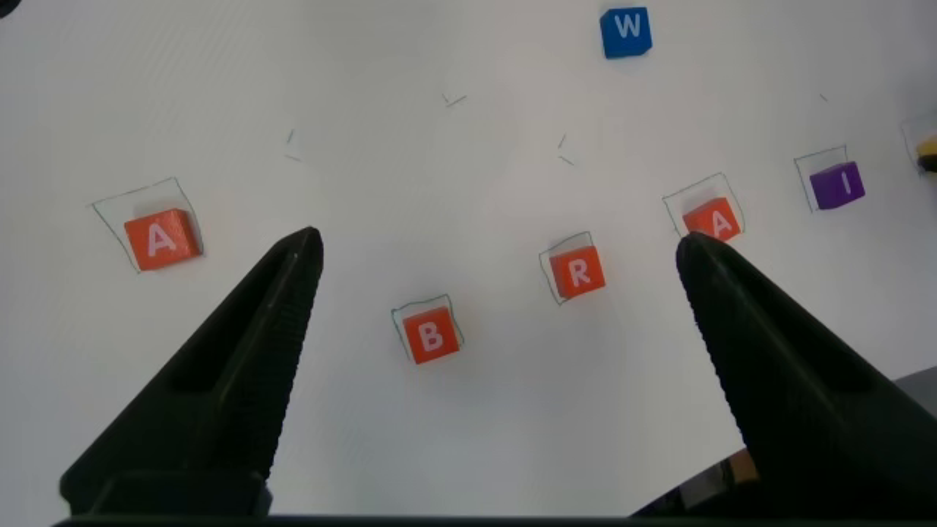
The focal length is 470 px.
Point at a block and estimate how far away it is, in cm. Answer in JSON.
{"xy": [164, 243], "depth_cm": 27.3}
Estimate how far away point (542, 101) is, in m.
0.334
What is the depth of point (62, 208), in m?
0.277
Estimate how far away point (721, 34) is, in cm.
36.2
